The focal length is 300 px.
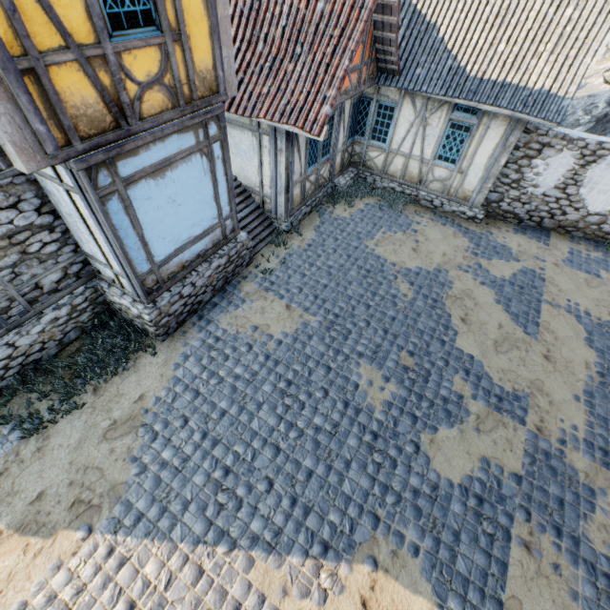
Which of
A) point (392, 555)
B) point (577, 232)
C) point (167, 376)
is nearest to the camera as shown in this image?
point (392, 555)

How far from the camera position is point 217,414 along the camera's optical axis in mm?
6020

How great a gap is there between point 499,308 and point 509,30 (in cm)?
745

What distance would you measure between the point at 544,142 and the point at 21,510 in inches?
580

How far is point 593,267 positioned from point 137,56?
42.3 ft

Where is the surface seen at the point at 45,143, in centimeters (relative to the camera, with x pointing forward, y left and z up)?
(380, 324, 201)

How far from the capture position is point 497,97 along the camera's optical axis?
8.35 meters

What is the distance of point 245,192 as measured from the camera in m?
9.48

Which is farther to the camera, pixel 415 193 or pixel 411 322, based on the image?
pixel 415 193

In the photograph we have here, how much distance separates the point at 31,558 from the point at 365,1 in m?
11.3

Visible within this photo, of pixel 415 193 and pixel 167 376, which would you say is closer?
pixel 167 376

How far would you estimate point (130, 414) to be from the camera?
5918 millimetres

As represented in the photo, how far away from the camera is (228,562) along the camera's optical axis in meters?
4.61

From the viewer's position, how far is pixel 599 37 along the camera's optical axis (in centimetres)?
754

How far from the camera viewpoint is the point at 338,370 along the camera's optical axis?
268 inches

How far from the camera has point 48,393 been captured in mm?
5969

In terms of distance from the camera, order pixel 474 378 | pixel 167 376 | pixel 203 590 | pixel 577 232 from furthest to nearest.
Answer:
pixel 577 232, pixel 474 378, pixel 167 376, pixel 203 590

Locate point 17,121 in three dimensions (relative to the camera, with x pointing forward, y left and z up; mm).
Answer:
(3533, 3329, 2125)

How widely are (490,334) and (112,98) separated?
29.2 feet

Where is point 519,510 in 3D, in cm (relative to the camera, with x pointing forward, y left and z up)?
(529, -372, -356)

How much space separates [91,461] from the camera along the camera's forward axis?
5.36m

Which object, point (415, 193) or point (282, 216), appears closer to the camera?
point (282, 216)

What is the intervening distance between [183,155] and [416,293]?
21.3 ft
